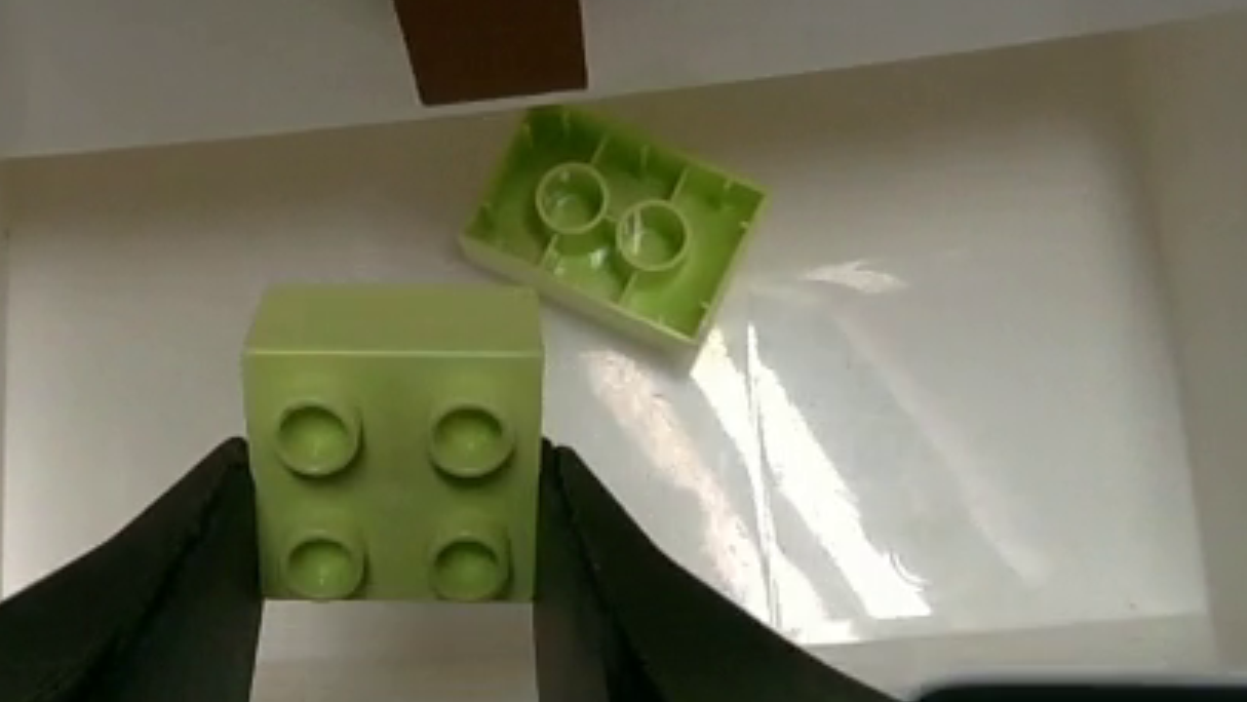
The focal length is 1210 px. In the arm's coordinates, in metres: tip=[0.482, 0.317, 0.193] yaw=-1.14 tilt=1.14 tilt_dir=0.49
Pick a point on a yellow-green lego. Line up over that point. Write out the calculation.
Yellow-green lego: pixel (395, 395)
Spot straight below the gripper: (402, 472)
Error right in the image ≈ 0.002 m
Error up in the image ≈ 0.005 m
Image right, in the arm's axes = (cos(yaw), sin(yaw)) = (cos(-1.14), sin(-1.14)) = (0.418, -0.909)
Image up, in the arm's axes = (-sin(yaw), cos(yaw)) = (0.909, 0.418)
Move = error right × image right + error up × image up = 0.002 × (0.418, -0.909) + 0.005 × (0.909, 0.418) = (0.005, 0.000) m
Target = tip + move = (0.482, 0.317) + (0.005, 0.000) = (0.487, 0.317) m
Distance to move = √(0.005² + 0.000²) = 0.005 m
Lined up before moving (within 0.02 m)? 0.005 < 0.02, so yes
